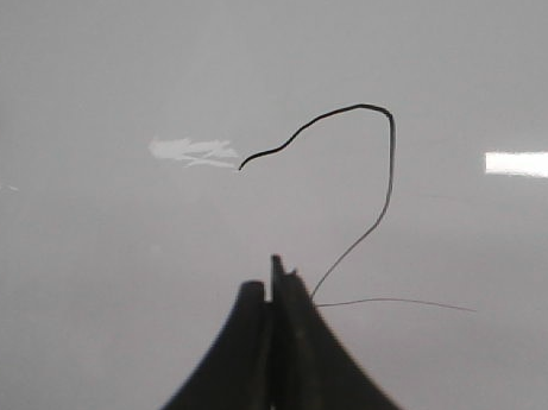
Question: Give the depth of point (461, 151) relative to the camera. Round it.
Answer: 37 cm, roughly.

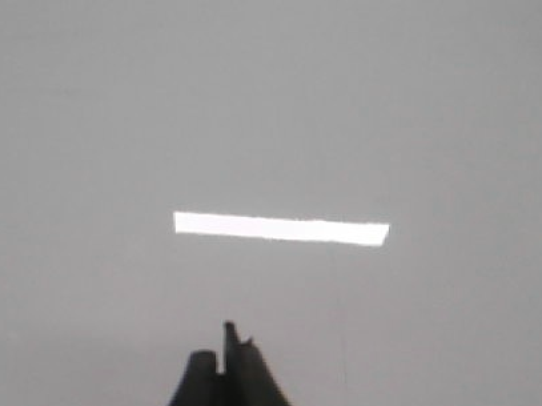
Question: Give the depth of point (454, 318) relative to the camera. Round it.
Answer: 37 cm, roughly.

